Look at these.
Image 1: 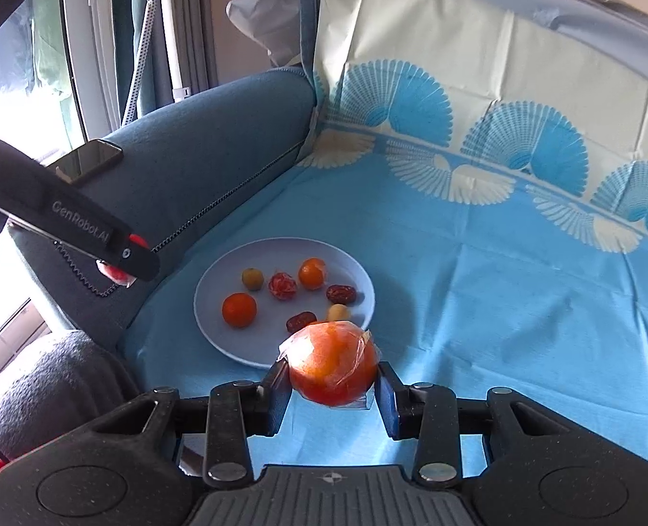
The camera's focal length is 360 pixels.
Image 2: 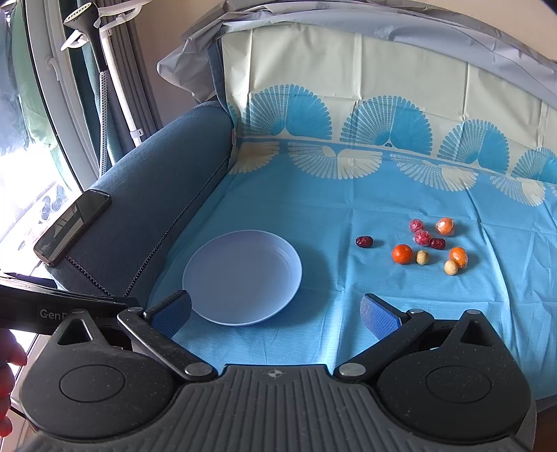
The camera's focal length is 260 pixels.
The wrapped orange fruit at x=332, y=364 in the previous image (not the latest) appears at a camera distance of 12 cm.
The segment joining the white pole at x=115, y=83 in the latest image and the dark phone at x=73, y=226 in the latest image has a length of 64 cm.
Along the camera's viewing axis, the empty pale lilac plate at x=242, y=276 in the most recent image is 44 cm out.
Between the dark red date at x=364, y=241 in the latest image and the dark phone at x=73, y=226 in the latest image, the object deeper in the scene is the dark red date.
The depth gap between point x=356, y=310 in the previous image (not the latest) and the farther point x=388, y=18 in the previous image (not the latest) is 21 cm.
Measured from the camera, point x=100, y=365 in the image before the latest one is 30 cm away.
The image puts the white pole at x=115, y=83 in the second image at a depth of 65 cm.
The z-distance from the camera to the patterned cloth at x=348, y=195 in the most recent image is 59 cm.
